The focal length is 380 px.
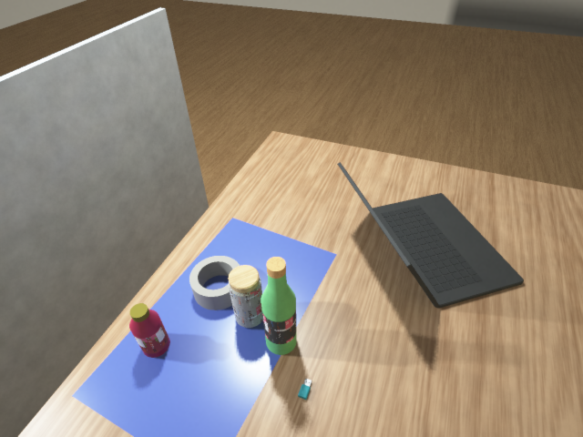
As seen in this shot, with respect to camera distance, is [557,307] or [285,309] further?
[557,307]

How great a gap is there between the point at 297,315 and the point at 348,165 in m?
0.56

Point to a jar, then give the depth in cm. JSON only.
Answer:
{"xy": [246, 295], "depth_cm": 68.5}

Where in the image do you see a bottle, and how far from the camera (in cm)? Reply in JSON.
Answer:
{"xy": [148, 330], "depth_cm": 66.7}

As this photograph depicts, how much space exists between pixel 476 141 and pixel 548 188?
1.50 meters

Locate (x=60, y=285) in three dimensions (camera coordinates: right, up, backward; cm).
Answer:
(-65.4, -19.0, -107.3)

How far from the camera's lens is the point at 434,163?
3.843ft

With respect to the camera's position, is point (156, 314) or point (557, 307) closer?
point (156, 314)

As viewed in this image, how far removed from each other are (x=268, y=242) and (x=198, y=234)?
0.18 metres

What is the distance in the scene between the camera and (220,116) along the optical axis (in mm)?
2744

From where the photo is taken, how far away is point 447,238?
921 mm

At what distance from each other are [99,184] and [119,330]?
1.738 feet

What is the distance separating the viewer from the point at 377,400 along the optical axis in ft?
2.15

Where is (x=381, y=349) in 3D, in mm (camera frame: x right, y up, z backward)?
(172, -250, -726)

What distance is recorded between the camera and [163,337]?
0.71 m

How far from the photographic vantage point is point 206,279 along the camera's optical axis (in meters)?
0.85

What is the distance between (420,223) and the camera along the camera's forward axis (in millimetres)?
958

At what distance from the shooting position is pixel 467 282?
82.1 centimetres
